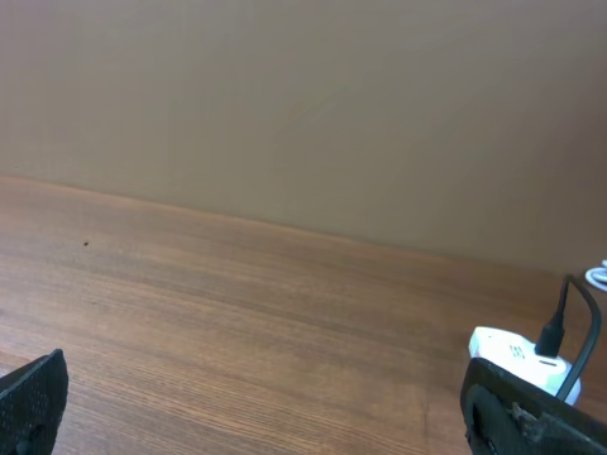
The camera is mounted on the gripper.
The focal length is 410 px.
Taken left-right from the claw, the strip at pixel (x=529, y=357) is located 204 mm to the right.
The gripper's remaining advance to be level with the strip at pixel (x=529, y=357) is 175 mm.
